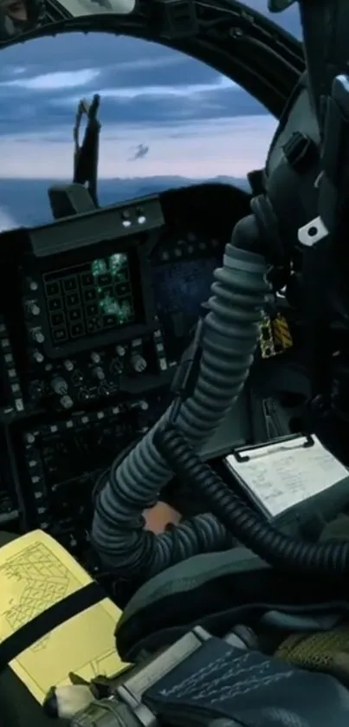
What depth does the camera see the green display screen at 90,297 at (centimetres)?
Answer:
273.8 cm.
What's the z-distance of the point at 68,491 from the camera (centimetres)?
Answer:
280.9 cm.
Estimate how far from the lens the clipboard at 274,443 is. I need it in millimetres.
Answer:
2417 mm.
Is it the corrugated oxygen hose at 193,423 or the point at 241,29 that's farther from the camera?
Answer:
The point at 241,29.
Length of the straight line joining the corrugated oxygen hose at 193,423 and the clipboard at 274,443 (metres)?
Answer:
0.633 m.
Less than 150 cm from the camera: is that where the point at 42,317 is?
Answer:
No.
